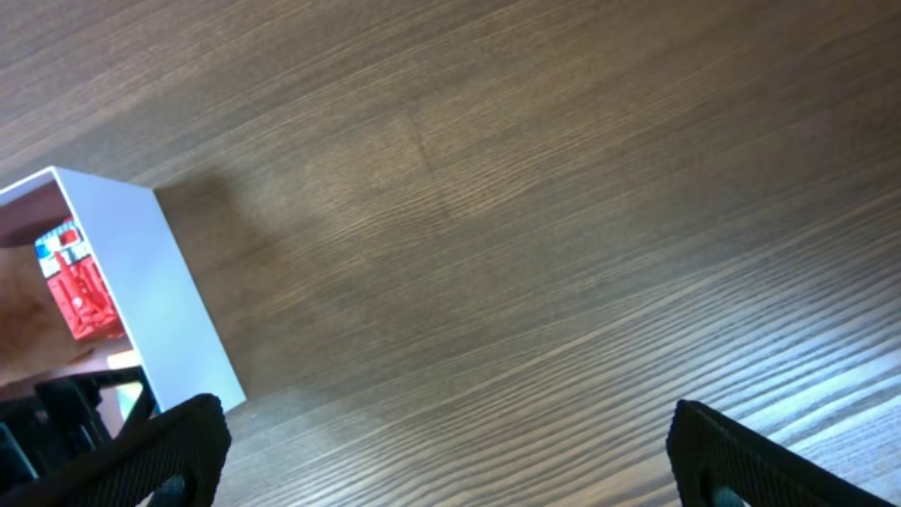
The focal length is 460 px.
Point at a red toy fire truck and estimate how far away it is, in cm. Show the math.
Location: (76, 283)
Opposite edges: (52, 230), (99, 337)
Size in pixels = √((99 - 52)² + (337 - 230)²) = 117 px
Physical size ≈ 7.7 cm
Distance = focal length × physical size / size in pixels = 460 × 7.7 / 117 = 30.3 cm
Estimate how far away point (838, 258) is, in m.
0.346
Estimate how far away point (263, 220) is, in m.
0.369
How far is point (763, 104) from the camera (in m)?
0.352
